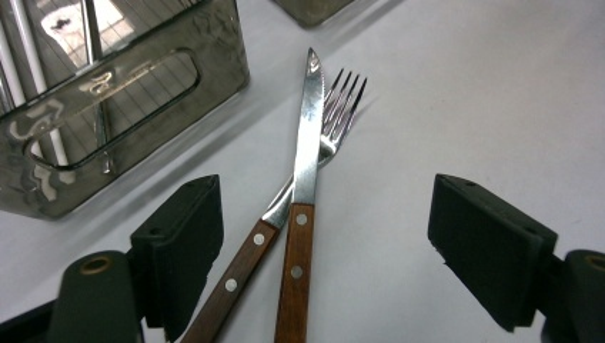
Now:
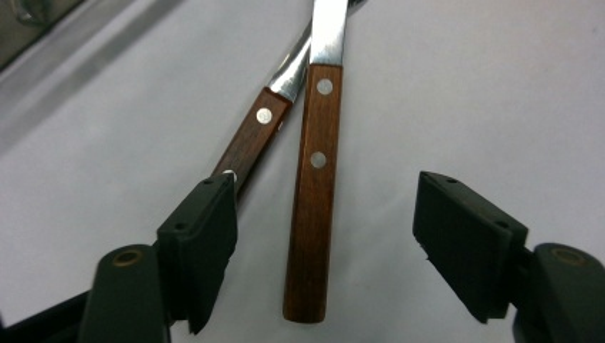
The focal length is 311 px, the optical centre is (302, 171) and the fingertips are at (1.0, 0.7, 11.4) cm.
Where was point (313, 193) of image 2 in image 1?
[293, 298]
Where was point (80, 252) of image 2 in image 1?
out of view
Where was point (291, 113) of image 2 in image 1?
[278, 237]
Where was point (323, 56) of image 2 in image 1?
[301, 197]
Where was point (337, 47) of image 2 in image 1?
[311, 191]
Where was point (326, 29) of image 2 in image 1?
[303, 178]
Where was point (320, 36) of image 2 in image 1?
[299, 183]
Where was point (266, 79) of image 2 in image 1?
[261, 212]
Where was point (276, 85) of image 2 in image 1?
[268, 217]
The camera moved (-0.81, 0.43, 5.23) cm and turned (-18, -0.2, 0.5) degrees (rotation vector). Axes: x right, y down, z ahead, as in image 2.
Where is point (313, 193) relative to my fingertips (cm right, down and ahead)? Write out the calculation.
Same point in image 1: (293, 298)
Lens distortion: small
With the camera's turn undone = (293, 298) rotated by (18, 0.2, -0.5) degrees = (295, 194)
Disparity in x = 295 - 313 = -18 px
Pixels from centre = 295 - 302 = -7 px
Depth = (focal length * move right - pixels from centre * move ahead) / disparity = (311 * (-0.81) - (-7) * 5.23) / (-18) = (-251.91 - (-36.61)) / (-18) = -215.3 / (-18) = 12.0 cm
Right of the camera = (x - centre x) * depth / focal length = (313 - 302) * 12.0 / 311 = 0.4 cm
Down from the camera = (y - centre y) * depth / focal length = (193 - 171) * 12.0 / 311 = 0.8 cm
From the fingertips = (right, down, depth) - fingertips = (0.4, 0.8, 12.0) - (1.0, 0.7, 11.4) = (-0.6, 0.1, 0.6) cm
Would the fingertips close on that exact spot? yes
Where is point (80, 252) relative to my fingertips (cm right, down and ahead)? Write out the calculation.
Same point in image 1: out of view, so can't triangulate
Estimated depth ≈ 12.3 cm
Right of the camera = (x - centre x) * depth / focal length = (80 - 302) * 12.3 / 311 = -8.8 cm
Down from the camera = (y - centre y) * depth / focal length = (252 - 171) * 12.3 / 311 = 3.2 cm
From the fingertips = (right, down, depth) - fingertips = (-8.8, 3.2, 12.3) - (1.0, 0.7, 11.4) = (-9.8, 2.5, 0.9) cm
Would the fingertips close on that exact spot? no
